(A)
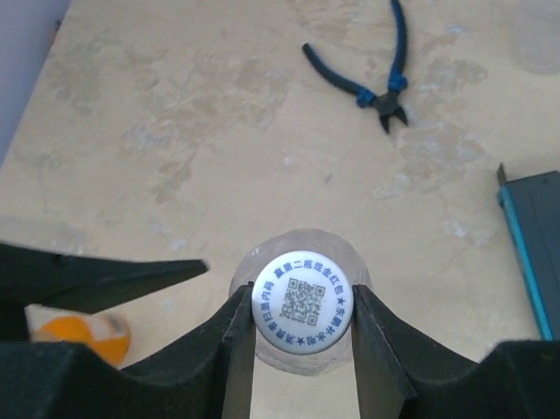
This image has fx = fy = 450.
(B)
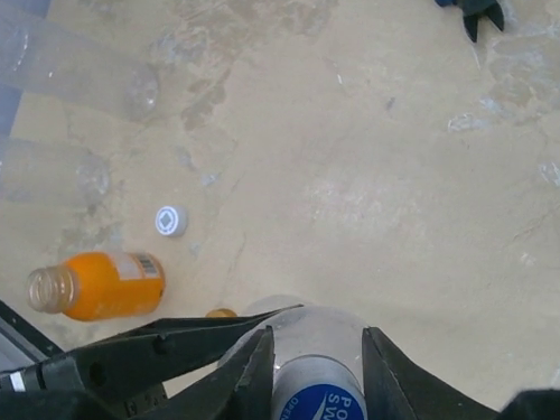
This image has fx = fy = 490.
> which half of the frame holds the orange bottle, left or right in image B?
Left.
